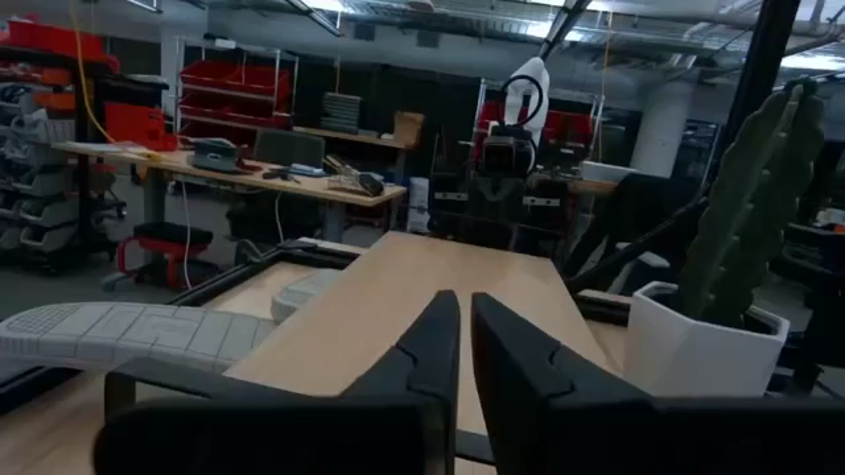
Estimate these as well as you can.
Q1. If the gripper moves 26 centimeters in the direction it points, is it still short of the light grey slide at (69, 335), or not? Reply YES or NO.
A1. NO

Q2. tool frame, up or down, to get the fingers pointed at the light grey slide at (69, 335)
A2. Down

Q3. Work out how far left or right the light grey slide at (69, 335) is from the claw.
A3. Left by 30.0 centimeters

